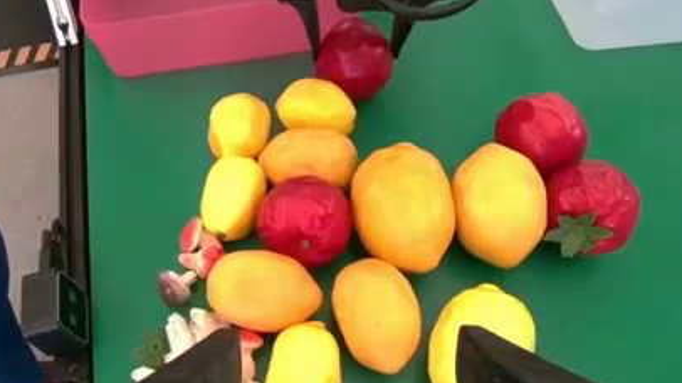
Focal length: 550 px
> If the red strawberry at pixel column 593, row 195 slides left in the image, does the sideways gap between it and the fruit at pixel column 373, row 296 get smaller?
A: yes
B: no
A
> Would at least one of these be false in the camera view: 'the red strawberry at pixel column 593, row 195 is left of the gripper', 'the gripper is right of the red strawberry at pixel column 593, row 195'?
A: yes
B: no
A
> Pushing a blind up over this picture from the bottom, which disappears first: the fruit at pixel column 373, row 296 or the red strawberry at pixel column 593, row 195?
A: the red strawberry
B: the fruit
B
